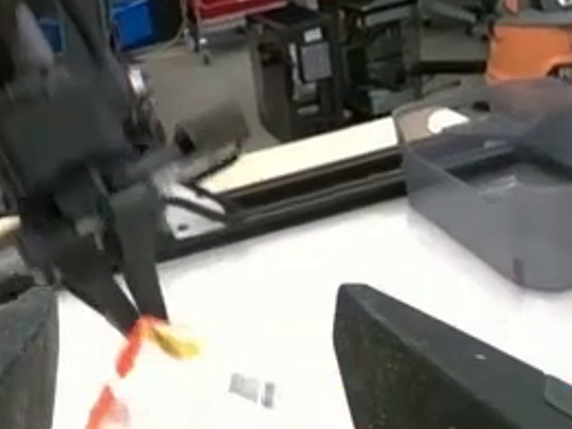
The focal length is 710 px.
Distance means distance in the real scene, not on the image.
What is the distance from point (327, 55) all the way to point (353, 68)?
0.431ft

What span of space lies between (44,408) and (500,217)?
446 mm

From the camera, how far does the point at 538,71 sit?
2678 mm

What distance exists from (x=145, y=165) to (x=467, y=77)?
307.9cm

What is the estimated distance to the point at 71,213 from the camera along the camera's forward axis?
11.47 inches

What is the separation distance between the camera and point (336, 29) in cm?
285.9

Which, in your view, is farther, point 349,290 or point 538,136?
point 538,136

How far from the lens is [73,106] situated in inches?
10.67

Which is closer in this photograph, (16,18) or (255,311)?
(16,18)

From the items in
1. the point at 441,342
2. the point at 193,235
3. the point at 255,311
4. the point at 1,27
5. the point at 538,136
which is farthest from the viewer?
the point at 538,136

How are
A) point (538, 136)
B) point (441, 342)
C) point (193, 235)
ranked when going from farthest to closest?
point (538, 136) > point (193, 235) > point (441, 342)

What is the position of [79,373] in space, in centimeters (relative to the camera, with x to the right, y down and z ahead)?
(-13.9, 10.8, 46.5)

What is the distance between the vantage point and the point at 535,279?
1.656 ft

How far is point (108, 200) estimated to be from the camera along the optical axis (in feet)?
0.986

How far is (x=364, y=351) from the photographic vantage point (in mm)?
100

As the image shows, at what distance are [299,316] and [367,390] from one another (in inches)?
16.17

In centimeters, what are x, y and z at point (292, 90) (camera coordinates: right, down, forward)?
(1.2, -49.2, 288.6)

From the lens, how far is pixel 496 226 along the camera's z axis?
0.513m

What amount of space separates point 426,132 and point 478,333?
199 millimetres

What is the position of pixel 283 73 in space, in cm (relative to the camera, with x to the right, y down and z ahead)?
(-2.2, -56.9, 291.3)

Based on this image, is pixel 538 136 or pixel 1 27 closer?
pixel 1 27

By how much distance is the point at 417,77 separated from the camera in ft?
10.290

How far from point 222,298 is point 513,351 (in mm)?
194
